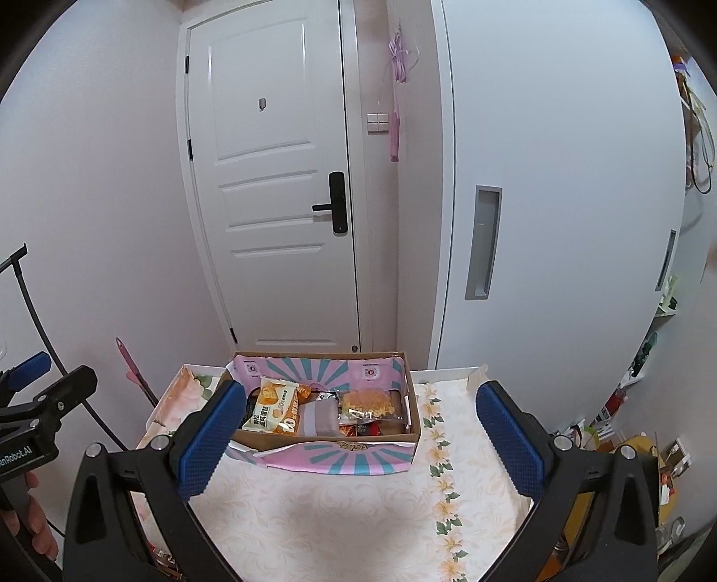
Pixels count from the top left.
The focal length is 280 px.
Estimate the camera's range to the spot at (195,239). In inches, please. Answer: The depth is 47.1 in.
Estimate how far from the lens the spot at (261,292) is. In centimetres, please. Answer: 136.7 cm, roughly.
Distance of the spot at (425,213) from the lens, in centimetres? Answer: Close to 51.4 cm.
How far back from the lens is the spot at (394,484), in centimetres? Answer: 34.7 cm or so.
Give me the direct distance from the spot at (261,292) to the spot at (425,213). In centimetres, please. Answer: About 106.9 cm apart.
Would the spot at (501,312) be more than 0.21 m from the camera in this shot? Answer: yes
